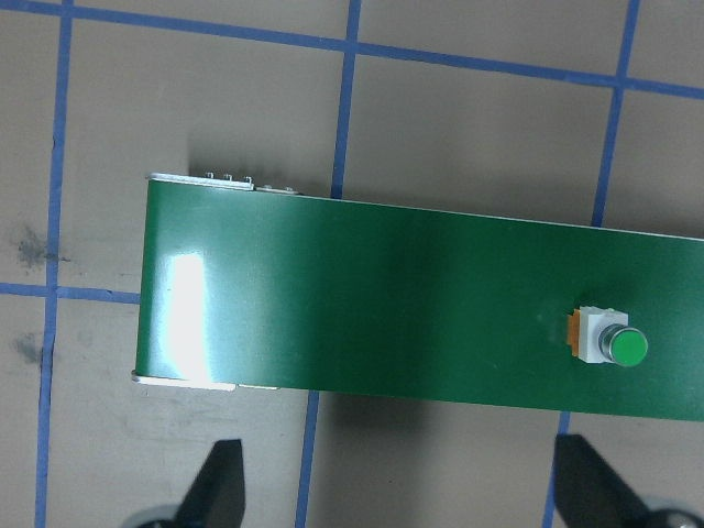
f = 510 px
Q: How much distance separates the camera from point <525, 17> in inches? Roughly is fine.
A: 18 inches
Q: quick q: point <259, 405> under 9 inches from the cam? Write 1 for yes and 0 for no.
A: 0
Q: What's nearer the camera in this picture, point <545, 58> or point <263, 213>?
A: point <263, 213>
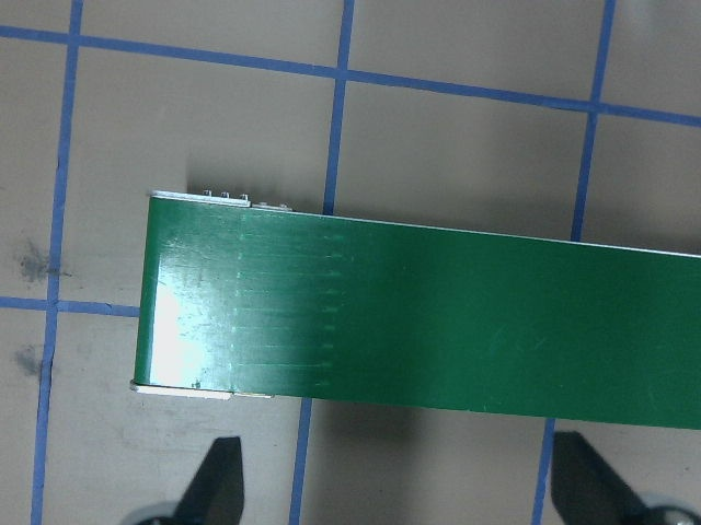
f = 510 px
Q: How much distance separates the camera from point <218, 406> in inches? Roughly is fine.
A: 19 inches
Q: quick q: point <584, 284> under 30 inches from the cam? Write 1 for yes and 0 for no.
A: 1
